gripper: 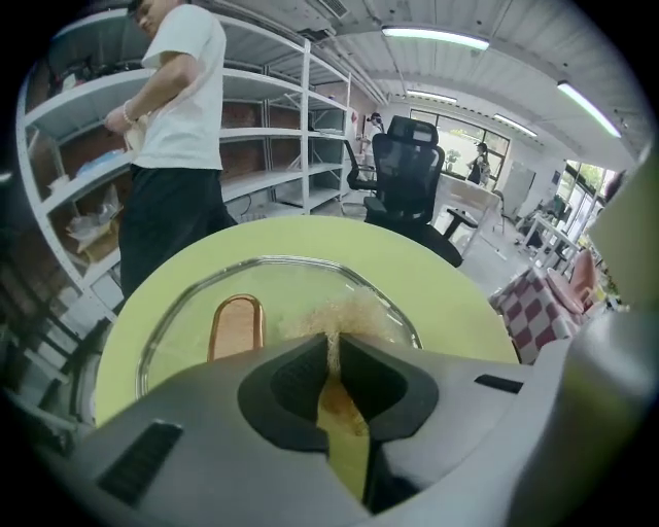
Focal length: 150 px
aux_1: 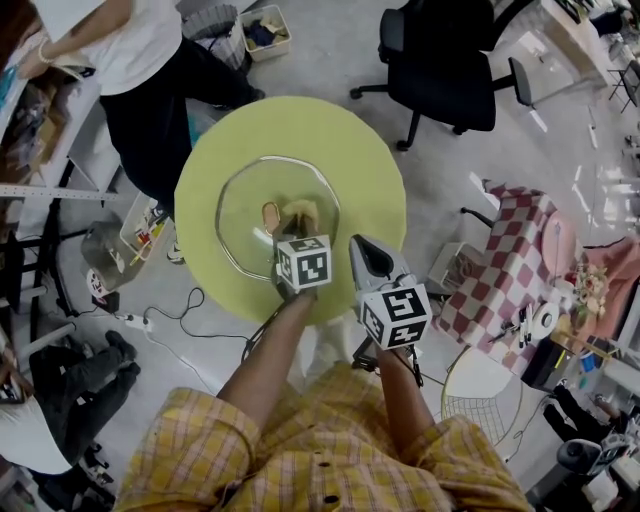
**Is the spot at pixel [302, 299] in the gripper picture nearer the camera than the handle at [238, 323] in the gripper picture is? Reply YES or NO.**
NO

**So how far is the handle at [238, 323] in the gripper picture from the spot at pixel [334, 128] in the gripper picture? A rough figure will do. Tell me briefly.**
Straight line: 111 inches.

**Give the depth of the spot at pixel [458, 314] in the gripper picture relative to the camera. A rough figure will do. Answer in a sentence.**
Its depth is about 7 inches.

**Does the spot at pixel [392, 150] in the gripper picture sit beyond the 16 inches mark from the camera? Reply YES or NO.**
YES

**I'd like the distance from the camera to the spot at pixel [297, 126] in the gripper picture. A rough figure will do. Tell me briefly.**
Maybe 74 inches.

